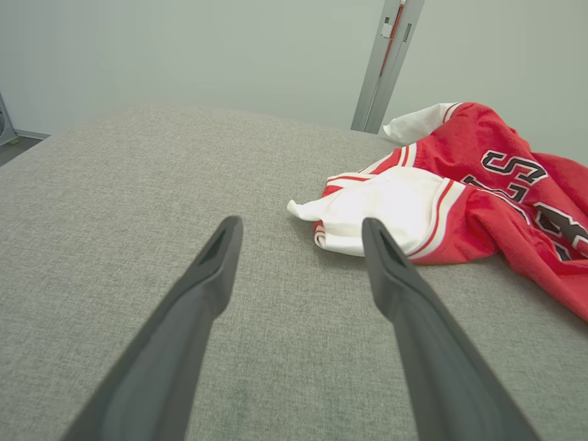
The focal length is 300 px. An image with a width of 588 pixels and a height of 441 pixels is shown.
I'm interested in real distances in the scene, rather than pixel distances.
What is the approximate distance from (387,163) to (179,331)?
0.292 m

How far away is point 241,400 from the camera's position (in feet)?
0.510

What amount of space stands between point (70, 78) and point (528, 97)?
1131 millimetres

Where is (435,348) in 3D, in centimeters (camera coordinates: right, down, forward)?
(2.9, 2.7, 6.3)

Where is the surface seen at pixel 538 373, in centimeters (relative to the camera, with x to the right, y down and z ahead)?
(15.5, 9.8, 18.7)

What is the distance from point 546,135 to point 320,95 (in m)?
0.578

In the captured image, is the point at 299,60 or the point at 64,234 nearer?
the point at 64,234

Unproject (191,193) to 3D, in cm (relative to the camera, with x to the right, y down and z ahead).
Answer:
(-9.0, -2.4, 26.0)

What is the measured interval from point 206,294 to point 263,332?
0.114 meters

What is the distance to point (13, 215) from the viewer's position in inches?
8.69

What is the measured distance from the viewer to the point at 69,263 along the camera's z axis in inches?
7.64

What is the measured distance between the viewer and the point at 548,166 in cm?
28.5

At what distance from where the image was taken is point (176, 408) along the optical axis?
0.201 ft

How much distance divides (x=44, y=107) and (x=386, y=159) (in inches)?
37.36

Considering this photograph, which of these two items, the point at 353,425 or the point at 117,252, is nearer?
the point at 353,425

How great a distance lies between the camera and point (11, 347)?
0.154 meters

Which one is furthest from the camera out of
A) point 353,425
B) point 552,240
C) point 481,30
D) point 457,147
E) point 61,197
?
point 481,30

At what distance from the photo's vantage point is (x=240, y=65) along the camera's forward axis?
0.688m

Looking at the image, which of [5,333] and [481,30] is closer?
[5,333]

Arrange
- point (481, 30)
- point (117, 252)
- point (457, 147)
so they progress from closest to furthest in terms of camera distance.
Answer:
point (117, 252) < point (457, 147) < point (481, 30)

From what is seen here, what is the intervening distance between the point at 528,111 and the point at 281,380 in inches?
33.73

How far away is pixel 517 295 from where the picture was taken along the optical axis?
228 millimetres

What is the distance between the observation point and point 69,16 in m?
0.644
